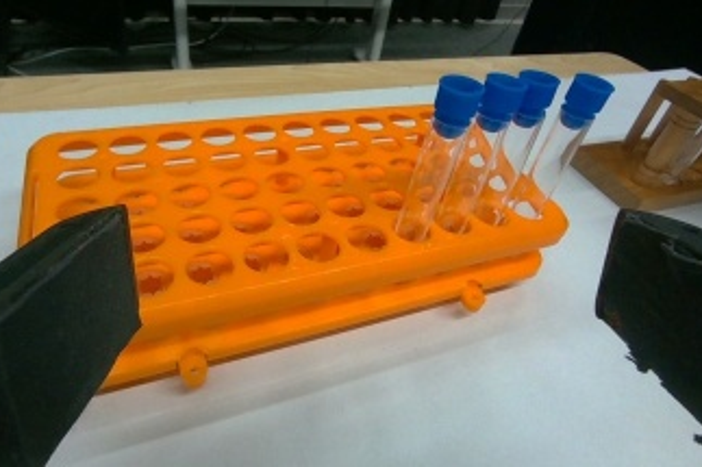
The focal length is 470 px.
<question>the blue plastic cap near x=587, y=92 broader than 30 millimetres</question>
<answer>no</answer>
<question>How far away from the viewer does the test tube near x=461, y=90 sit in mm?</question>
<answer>168 millimetres</answer>
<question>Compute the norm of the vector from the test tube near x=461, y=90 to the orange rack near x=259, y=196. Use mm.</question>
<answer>99 millimetres</answer>
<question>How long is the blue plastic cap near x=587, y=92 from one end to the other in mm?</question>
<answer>22 millimetres</answer>
